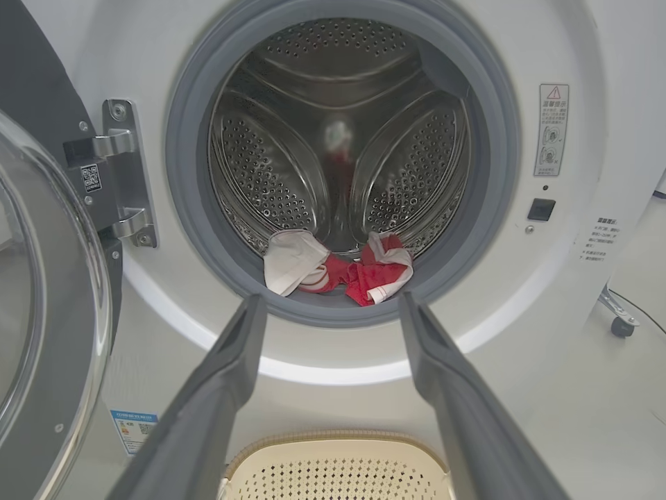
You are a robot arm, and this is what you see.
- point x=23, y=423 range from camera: 8.3 inches
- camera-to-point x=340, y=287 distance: 14.8 inches
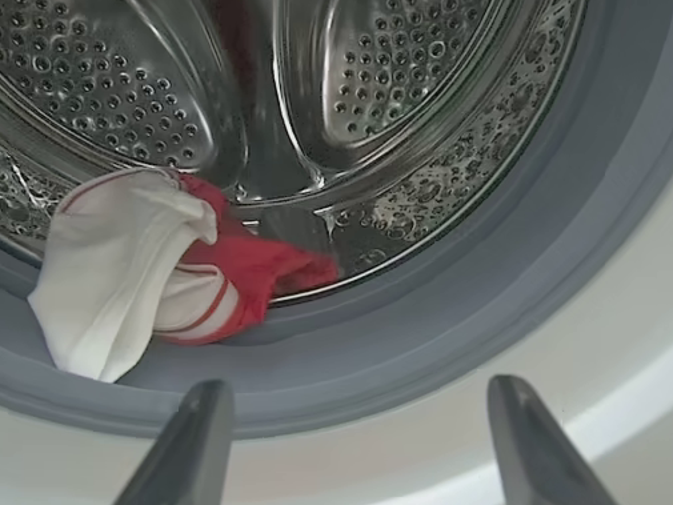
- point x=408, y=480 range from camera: 9.8 inches
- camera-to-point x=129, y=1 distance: 16.8 inches
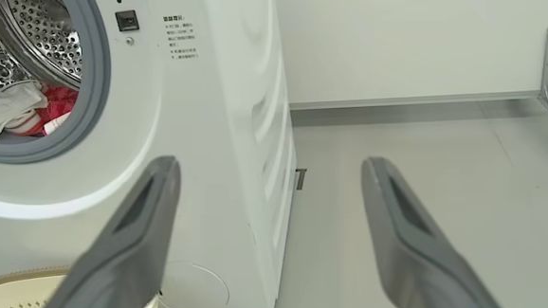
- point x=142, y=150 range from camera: 19.5 inches
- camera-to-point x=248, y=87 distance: 21.3 inches
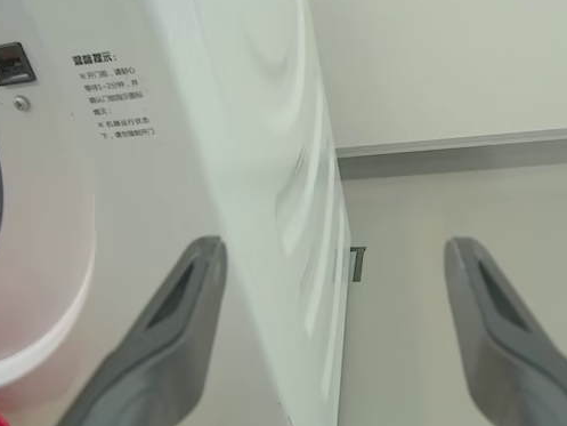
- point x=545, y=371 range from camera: 2.8 inches
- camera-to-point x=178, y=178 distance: 10.9 inches
